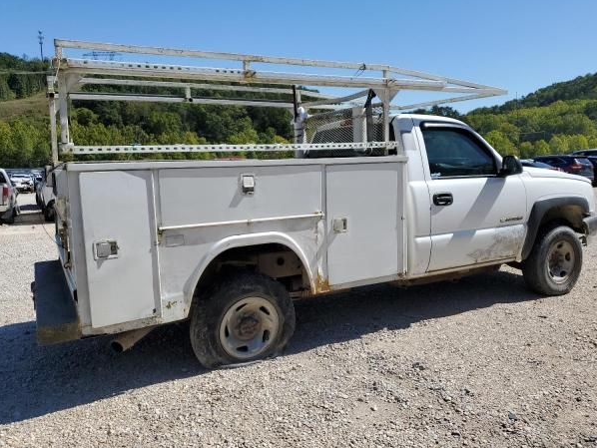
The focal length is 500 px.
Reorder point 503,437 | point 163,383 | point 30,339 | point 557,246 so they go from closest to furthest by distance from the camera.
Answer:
point 503,437, point 163,383, point 30,339, point 557,246

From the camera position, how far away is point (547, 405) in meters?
3.45

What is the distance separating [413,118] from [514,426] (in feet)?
10.2

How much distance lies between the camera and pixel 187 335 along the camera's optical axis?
5.00 meters

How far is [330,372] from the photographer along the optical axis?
4076 millimetres

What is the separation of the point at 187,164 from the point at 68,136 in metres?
0.89

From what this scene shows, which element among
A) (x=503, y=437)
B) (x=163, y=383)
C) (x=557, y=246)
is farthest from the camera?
(x=557, y=246)

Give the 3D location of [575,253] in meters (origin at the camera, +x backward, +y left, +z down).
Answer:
(-6.17, -3.44, 0.37)

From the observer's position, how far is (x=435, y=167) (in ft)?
16.9

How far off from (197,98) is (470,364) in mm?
3759

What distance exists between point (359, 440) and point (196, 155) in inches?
230

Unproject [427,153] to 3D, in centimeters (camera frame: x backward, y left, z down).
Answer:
(-512, -133, -73)

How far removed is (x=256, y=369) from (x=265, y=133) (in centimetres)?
346

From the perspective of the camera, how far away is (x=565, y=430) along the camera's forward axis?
314 centimetres

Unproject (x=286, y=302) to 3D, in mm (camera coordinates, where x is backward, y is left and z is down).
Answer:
(-4336, 108, 686)

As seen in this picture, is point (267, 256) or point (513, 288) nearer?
point (267, 256)

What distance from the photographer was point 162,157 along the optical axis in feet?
19.6

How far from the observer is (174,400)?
3.66 m

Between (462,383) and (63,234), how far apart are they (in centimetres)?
340

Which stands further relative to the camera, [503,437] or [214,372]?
[214,372]

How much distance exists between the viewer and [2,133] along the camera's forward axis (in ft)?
251

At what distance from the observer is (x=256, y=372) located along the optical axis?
407 centimetres
